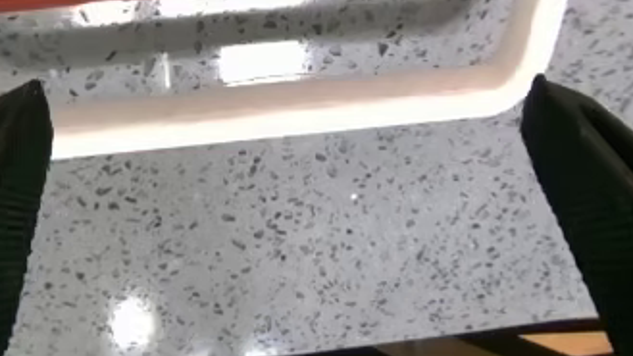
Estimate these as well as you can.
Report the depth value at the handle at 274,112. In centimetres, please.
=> 15.3 cm or so.
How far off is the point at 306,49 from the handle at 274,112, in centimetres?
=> The distance is about 3.8 cm.
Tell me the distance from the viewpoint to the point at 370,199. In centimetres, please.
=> It's roughly 22.4 cm from the lens.
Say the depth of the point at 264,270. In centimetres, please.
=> It's 23.4 cm away.
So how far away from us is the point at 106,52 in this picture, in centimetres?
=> Around 16.8 cm.
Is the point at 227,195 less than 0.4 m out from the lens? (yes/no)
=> yes
